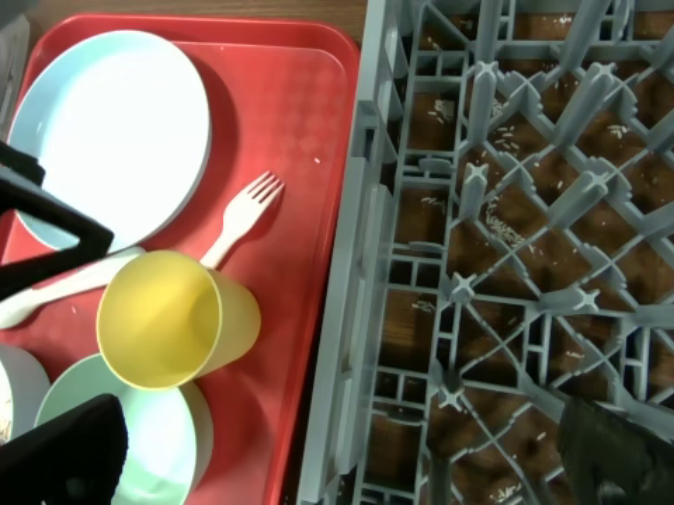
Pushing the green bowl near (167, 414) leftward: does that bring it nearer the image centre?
no
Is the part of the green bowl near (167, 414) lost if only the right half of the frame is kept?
yes
